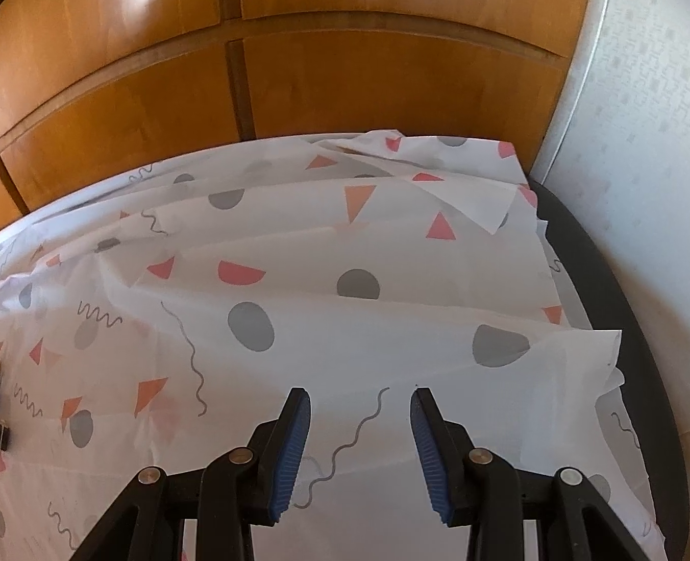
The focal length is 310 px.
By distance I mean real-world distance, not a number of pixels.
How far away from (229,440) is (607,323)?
31.7 cm

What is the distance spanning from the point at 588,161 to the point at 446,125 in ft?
0.614

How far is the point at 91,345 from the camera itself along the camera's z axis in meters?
0.193

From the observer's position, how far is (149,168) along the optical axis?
298 mm

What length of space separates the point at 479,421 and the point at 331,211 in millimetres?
181

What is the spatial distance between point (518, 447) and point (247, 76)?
0.379 meters

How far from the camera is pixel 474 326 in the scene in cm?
14.4

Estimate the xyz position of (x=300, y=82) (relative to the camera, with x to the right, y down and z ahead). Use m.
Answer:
(-0.047, -0.203, 0.274)

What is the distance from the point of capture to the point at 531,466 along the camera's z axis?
0.133m

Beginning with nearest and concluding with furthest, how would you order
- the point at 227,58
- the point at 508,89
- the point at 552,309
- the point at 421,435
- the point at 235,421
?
the point at 421,435, the point at 235,421, the point at 552,309, the point at 227,58, the point at 508,89

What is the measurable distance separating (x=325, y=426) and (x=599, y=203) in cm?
38.1

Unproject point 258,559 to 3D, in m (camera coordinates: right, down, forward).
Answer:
(-0.050, 0.147, 0.114)

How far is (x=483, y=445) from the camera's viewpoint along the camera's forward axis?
5.86 inches

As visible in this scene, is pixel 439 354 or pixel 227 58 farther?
pixel 227 58

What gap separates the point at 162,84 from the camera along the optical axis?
23.9cm

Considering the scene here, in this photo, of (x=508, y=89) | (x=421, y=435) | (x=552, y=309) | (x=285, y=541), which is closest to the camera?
(x=421, y=435)

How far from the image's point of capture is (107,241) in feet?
0.749

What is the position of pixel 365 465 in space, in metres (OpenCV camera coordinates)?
(0.010, 0.099, 0.147)

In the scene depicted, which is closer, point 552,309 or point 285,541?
point 285,541

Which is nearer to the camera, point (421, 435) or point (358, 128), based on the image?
point (421, 435)

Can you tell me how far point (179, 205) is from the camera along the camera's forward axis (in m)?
0.229

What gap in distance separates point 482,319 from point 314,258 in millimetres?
130

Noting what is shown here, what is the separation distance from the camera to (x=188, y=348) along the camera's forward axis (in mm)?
191
